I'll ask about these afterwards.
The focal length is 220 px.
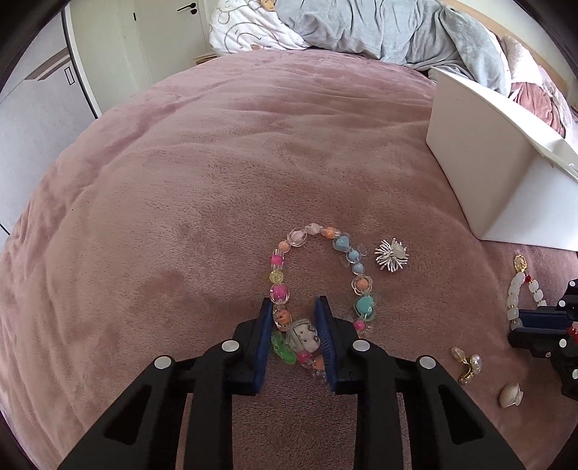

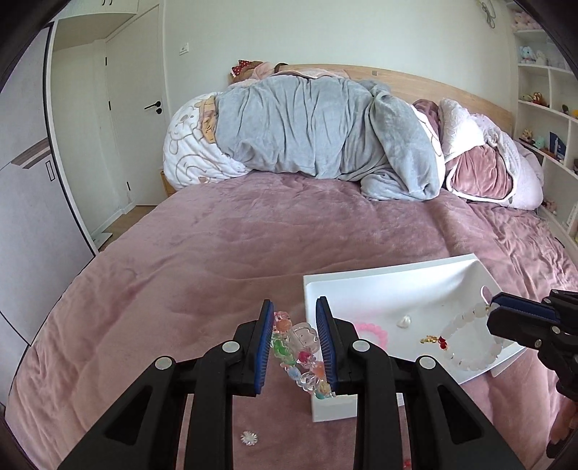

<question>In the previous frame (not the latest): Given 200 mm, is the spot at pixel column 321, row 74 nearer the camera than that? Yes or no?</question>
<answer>No</answer>
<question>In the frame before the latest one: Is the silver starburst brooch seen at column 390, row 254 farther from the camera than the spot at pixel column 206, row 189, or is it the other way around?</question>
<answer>spot at pixel column 206, row 189</answer>
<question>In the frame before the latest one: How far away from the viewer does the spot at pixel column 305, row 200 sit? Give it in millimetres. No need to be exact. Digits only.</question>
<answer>146</answer>
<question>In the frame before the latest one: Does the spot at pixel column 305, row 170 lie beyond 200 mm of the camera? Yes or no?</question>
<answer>No</answer>
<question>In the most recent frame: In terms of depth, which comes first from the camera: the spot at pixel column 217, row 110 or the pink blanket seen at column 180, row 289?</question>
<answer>pink blanket seen at column 180, row 289</answer>
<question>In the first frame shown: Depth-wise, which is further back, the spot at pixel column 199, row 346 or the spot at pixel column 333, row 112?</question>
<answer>spot at pixel column 333, row 112</answer>
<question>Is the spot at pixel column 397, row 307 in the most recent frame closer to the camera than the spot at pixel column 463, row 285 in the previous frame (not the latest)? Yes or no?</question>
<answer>No</answer>
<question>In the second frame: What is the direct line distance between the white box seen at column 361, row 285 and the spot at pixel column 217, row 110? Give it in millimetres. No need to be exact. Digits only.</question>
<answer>796</answer>
